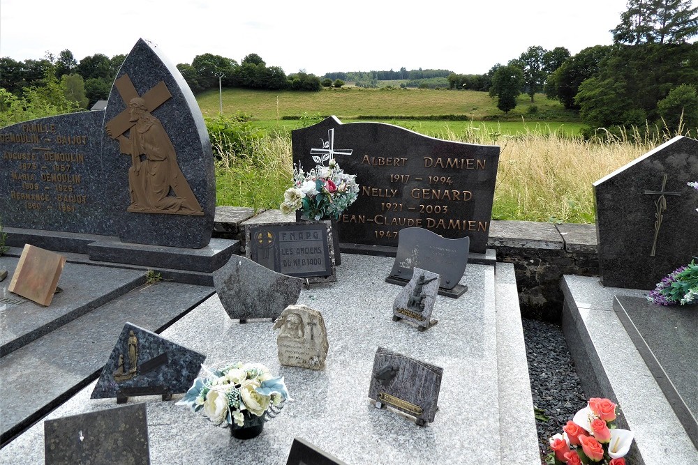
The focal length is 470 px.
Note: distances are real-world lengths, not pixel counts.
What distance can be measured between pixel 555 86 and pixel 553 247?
16.4 m

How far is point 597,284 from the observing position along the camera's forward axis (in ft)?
13.5

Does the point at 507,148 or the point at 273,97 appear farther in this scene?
the point at 273,97

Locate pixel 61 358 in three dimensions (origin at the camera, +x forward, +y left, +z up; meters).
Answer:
(3.04, 1.87, -0.82)

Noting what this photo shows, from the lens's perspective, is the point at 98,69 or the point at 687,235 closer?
the point at 687,235

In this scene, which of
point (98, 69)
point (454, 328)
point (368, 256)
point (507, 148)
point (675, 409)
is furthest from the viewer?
point (98, 69)

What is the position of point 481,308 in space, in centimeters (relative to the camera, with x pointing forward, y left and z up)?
(338, -96, -55)

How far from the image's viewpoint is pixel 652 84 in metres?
14.5

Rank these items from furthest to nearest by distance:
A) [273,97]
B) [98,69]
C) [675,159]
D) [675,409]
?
[273,97], [98,69], [675,159], [675,409]

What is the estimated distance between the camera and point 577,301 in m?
3.78

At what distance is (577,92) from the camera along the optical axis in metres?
17.5

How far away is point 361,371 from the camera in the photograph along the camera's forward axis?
257cm

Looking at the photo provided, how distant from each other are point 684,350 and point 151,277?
4147 mm

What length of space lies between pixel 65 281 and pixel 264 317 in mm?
2134

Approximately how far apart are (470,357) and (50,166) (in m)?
4.72

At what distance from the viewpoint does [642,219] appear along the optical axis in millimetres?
3828

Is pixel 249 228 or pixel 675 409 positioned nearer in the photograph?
pixel 675 409

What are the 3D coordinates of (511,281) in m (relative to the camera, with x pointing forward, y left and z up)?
(4.10, -1.43, -0.43)

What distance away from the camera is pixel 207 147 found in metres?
4.29

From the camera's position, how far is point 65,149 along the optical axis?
192 inches

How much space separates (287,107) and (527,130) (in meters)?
17.8

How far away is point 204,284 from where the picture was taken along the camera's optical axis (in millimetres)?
4250

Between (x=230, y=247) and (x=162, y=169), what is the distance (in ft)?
3.13
